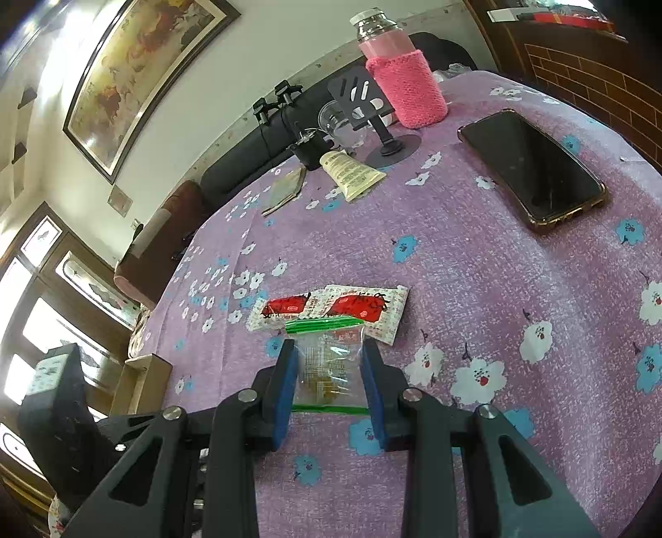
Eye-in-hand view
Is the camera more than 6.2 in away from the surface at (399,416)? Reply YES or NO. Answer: NO
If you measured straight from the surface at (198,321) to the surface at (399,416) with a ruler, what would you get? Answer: 13.8 in
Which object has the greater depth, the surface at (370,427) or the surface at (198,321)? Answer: the surface at (198,321)
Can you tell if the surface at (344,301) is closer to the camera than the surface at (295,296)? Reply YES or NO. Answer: YES
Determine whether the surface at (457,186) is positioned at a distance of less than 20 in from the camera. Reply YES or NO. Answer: YES
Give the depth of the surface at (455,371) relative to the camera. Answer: 4.5 in
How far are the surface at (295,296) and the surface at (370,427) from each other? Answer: 4.9 in
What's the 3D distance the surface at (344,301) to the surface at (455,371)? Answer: 3.6 in
